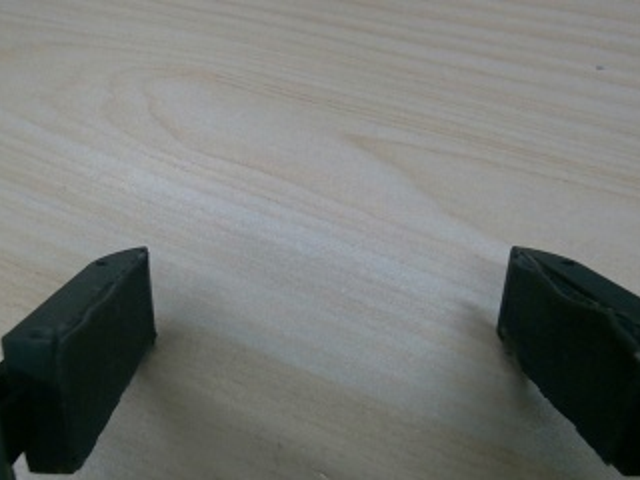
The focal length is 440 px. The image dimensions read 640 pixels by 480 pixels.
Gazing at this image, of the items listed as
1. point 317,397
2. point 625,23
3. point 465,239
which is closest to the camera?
point 317,397

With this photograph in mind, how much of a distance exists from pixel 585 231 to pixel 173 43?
0.14m

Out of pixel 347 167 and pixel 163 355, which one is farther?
pixel 347 167

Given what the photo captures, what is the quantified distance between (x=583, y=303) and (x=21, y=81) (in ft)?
0.56

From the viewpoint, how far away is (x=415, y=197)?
12.2cm

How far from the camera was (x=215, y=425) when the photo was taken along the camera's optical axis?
9.1 cm

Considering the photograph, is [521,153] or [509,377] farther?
[521,153]

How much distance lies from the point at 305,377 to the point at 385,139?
74mm

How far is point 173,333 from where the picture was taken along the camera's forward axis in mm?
101

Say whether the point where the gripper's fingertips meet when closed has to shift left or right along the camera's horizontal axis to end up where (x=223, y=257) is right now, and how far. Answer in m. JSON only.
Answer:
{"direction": "left", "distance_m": 0.025}

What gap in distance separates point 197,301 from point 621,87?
0.15m

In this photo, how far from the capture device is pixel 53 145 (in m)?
0.13

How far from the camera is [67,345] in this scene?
0.06 meters

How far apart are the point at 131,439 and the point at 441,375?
0.07m

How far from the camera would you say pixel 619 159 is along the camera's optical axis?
0.432 feet

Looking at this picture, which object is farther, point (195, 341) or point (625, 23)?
point (625, 23)

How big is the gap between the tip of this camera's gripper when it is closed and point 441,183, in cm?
4.2

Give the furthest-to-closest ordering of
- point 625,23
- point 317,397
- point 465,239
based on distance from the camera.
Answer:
point 625,23 → point 465,239 → point 317,397

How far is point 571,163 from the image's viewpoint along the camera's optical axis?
0.428 feet

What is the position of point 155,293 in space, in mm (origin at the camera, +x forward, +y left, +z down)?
(105, 41, 13)

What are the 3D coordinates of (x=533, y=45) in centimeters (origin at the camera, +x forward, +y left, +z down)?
(15.6, -7.3, -6.8)

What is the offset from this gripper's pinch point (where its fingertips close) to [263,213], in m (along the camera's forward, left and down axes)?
(0.005, 0.016, -0.014)

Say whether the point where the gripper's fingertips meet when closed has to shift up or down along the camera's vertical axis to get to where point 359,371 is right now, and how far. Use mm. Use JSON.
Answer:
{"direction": "down", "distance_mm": 23}

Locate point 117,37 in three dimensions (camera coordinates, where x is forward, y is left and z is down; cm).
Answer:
(15.2, 7.4, -7.4)

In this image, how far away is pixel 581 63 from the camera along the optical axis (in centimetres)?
15.2

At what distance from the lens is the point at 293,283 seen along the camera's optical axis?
0.11 metres

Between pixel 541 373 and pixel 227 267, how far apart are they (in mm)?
71
